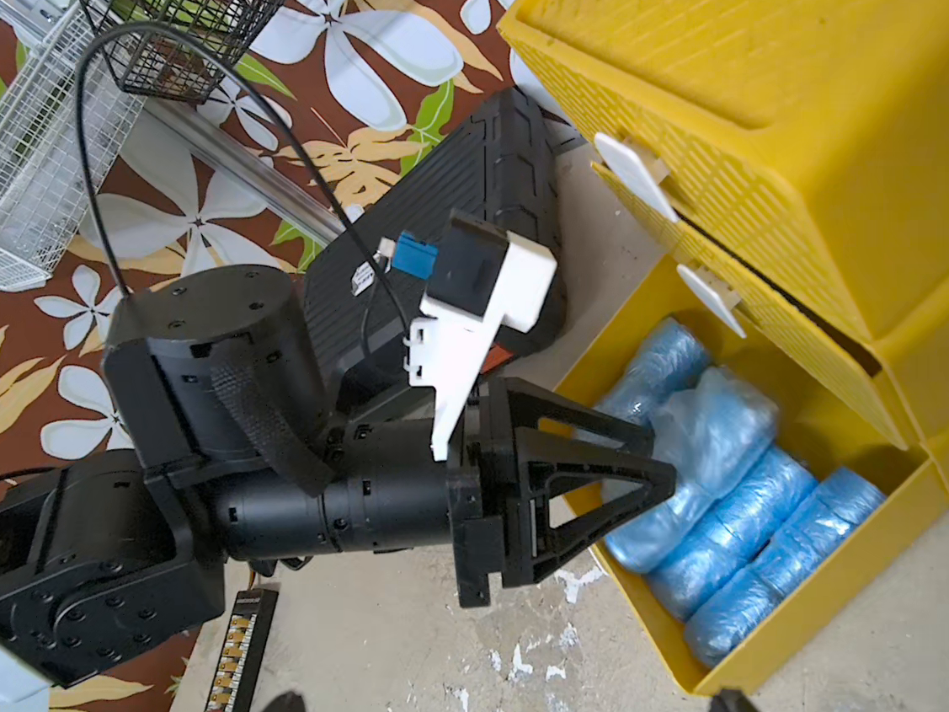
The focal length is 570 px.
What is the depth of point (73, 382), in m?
0.69
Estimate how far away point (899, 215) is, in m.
0.13
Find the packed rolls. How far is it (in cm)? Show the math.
Location: (747, 509)
Edge pixels: (663, 603), (799, 463)
Apparent span = sqrt((799 - 663)^2 + (603 - 463)^2) = 195 px
Physical span ≈ 9.3 cm
Depth = focal length * physical span / apparent span = 570 * 9.3 / 195 = 27.2 cm
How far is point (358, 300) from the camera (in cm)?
60.6
